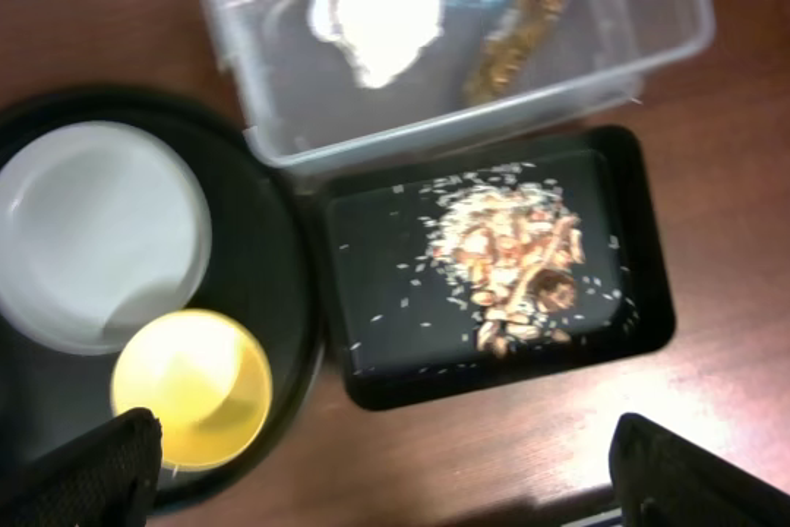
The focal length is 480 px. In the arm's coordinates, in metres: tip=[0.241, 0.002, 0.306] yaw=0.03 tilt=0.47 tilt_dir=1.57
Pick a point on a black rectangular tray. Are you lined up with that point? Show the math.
Black rectangular tray: pixel (404, 324)
Going straight down, the gripper lands at: (376, 317)
Error right in the image ≈ 0.024 m
Error up in the image ≈ -0.006 m
Image right, in the arm's axes = (cos(yaw), sin(yaw)) = (cos(0.03), sin(0.03)) = (1.000, 0.030)
Image up, in the arm's axes = (-sin(yaw), cos(yaw)) = (-0.030, 1.000)
Move = error right × image right + error up × image up = 0.024 × (1.000, 0.030) + (-0.006) × (-0.030, 1.000) = (0.024, -0.005) m
New position = tip + move = (0.241, 0.002) + (0.024, -0.005) = (0.265, -0.003) m
Length of the move = √(0.024² + (-0.005)²) = 0.025 m
Lined up (within 0.02 m)? 0.025 ≥ 0.02, so no
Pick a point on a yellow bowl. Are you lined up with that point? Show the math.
Yellow bowl: pixel (192, 375)
Going straight down, the gripper lands at: (376, 317)
Error right in the image ≈ -0.155 m
Error up in the image ≈ -0.049 m
Image right, in the arm's axes = (cos(yaw), sin(yaw)) = (cos(0.03), sin(0.03)) = (1.000, 0.030)
Image up, in the arm's axes = (-sin(yaw), cos(yaw)) = (-0.030, 1.000)
Move = error right × image right + error up × image up = -0.155 × (1.000, 0.030) + (-0.049) × (-0.030, 1.000) = (-0.154, -0.054) m
New position = tip + move = (0.241, 0.002) + (-0.154, -0.054) = (0.087, -0.052) m
Length of the move = √((-0.154)² + (-0.054)²) = 0.163 m
Lined up (within 0.02 m)? 0.163 ≥ 0.02, so no
